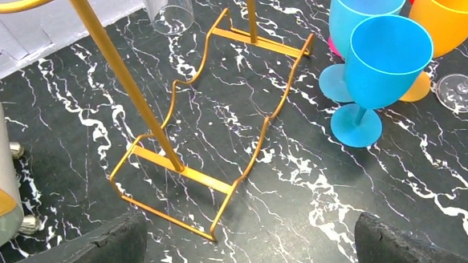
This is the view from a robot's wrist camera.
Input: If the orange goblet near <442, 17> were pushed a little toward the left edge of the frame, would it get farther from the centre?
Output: no
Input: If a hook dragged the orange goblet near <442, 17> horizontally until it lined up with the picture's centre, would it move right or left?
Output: left
